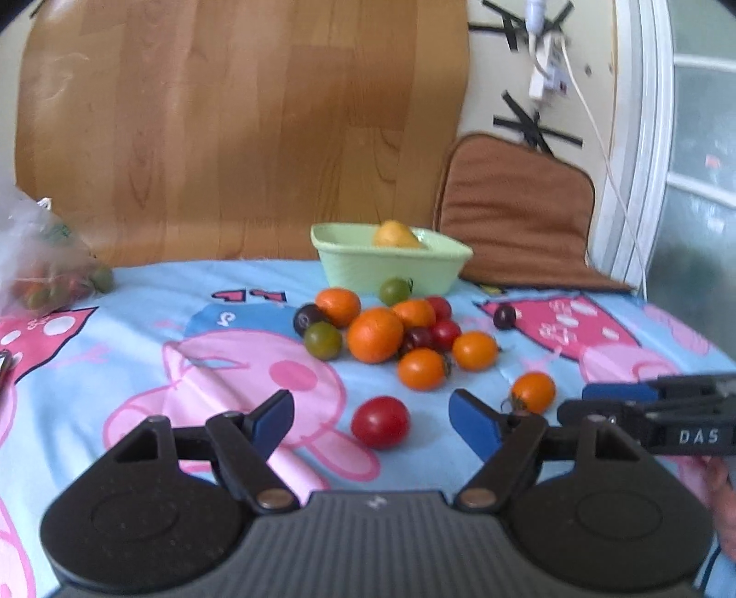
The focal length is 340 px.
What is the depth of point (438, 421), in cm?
19.2
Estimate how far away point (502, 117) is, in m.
0.48
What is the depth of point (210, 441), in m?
0.08
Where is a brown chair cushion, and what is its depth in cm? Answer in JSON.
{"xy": [512, 202], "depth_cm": 53.7}
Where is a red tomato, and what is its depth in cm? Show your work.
Pixel: (379, 424)
Edge pixels: (362, 442), (402, 402)
Apparent span = √((402 − 362)² + (442 − 402)²) = 57 px
Real span ≈ 2.9 cm
Depth = focal length × real span / apparent span = 340 × 2.9 / 57 = 17.3 cm
